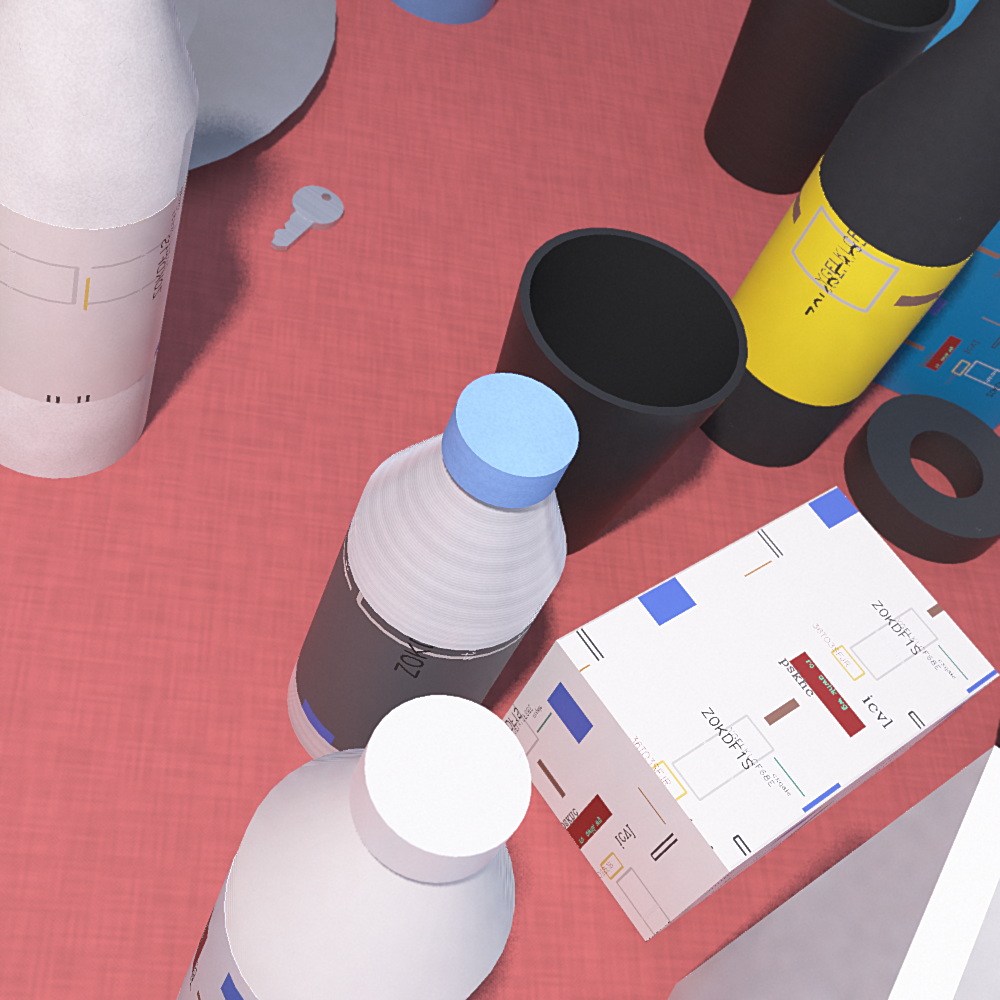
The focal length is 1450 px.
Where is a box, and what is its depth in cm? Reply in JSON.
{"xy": [738, 704], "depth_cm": 41.8}
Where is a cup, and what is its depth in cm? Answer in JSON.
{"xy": [626, 349], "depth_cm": 49.2}
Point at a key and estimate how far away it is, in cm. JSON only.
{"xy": [308, 215], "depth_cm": 55.8}
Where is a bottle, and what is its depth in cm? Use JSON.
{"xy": [375, 868], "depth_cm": 25.9}
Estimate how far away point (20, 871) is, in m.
0.393
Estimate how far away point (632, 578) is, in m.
0.511
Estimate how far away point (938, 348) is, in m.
0.582
